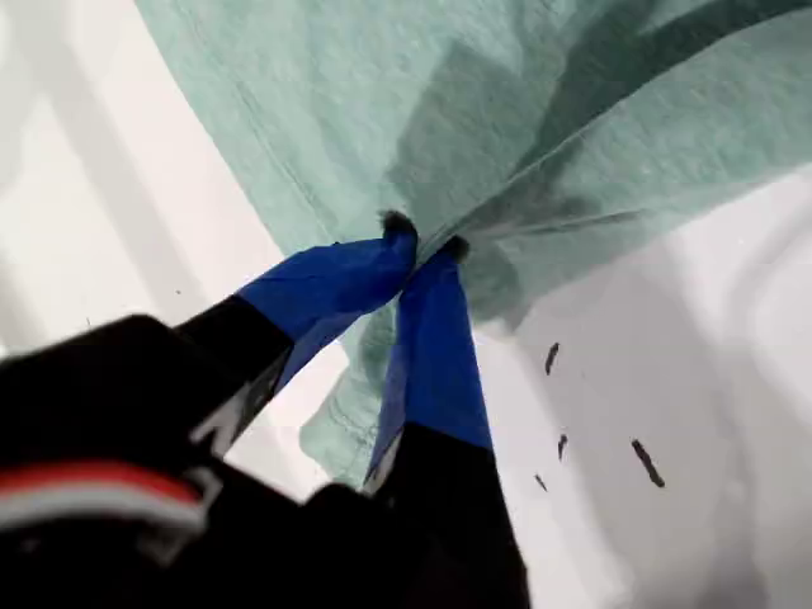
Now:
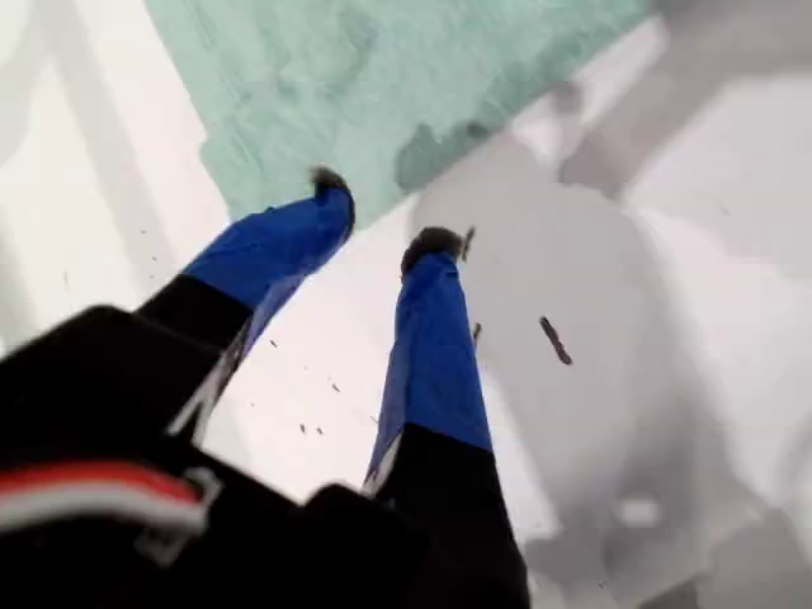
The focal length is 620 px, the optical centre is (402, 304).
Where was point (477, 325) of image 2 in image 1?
[563, 436]
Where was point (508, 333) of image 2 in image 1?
[596, 447]
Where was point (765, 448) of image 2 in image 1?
out of view
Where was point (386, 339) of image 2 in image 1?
hidden
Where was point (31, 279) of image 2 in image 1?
[49, 319]
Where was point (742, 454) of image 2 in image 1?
out of view
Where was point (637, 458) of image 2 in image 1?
[725, 570]
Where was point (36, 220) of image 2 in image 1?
[50, 263]
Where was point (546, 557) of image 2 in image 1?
out of view
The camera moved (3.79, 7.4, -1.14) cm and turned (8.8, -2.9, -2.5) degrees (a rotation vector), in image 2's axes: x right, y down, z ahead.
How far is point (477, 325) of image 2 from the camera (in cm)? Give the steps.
Same point in image 1: (563, 436)
Lens distortion: small
Without the rotation = (563, 436) rotated by (-8.8, 2.9, 2.5) degrees = (597, 551)
Disparity in y = 551 − 325 = 226 px
Pixels from centre = 551 − 304 = 247 px
Depth = (focal length × move down − pixels from centre × move ahead) ÷ disparity = (620 × 7.4 − 247 × (-1.14)) ÷ 226 = (4588 − (-281.58)) ÷ 226 = 4869.58 ÷ 226 = 21.5 cm
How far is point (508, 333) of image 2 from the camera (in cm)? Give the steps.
Same point in image 1: (596, 447)
Lens distortion: small
Without the rotation = (596, 447) rotated by (-8.8, 2.9, 2.5) degrees = (633, 565)
Disparity in y = 565 − 333 = 232 px
Pixels from centre = 565 − 304 = 261 px
Depth = (focal length × move down − pixels from centre × move ahead) ÷ disparity = (620 × 7.4 − 261 × (-1.14)) ÷ 232 = (4588 − (-297.54)) ÷ 232 = 4885.54 ÷ 232 = 21.1 cm
